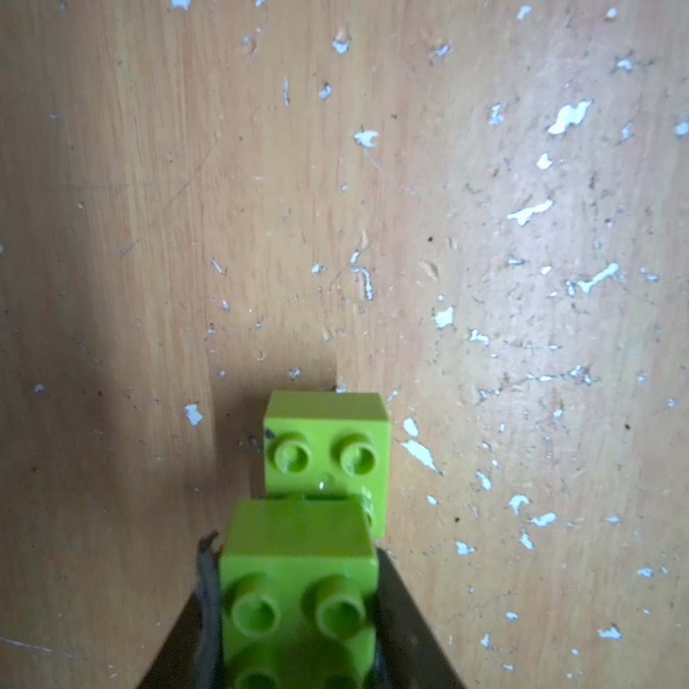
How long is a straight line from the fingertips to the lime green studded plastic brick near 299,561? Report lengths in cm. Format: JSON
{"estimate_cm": 2.9}
